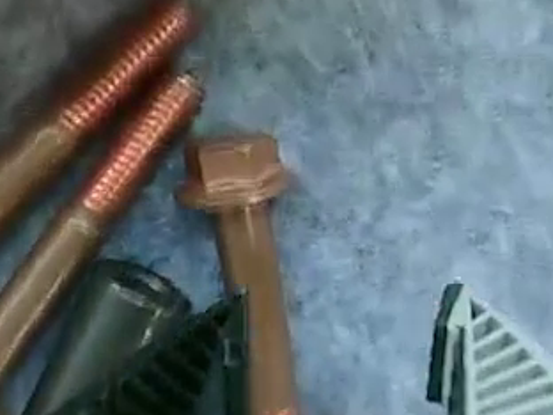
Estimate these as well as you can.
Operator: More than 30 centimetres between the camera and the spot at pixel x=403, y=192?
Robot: no
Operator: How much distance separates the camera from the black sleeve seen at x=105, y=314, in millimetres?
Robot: 130
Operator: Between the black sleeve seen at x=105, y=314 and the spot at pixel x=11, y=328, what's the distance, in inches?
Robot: 0.6
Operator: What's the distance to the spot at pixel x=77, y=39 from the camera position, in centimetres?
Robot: 13.4
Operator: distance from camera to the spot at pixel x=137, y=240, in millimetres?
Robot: 139
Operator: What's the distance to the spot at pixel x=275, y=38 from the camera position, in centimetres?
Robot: 13.3
